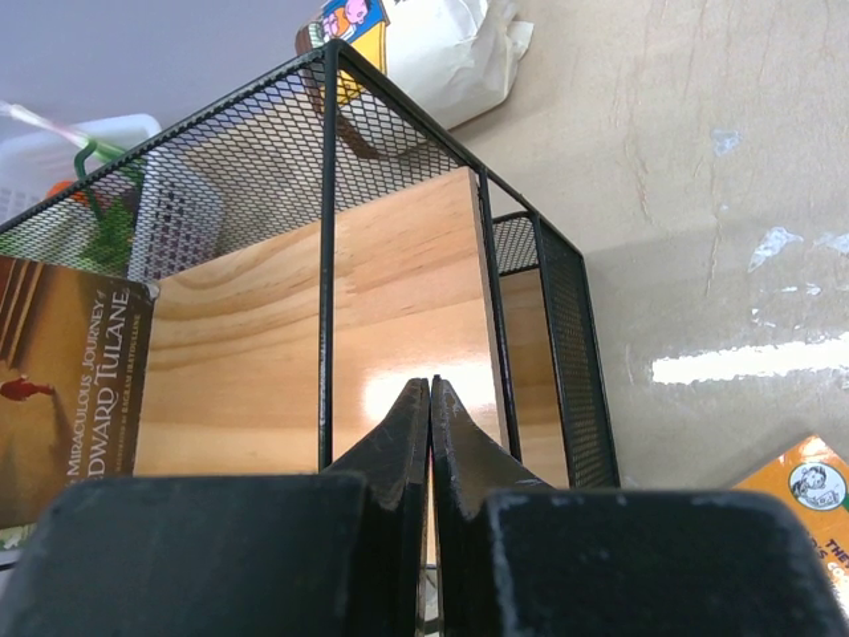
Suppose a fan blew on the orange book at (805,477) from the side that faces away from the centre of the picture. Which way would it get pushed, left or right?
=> left
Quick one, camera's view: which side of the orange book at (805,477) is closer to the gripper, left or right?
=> left
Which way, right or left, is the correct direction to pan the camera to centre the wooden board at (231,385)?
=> left
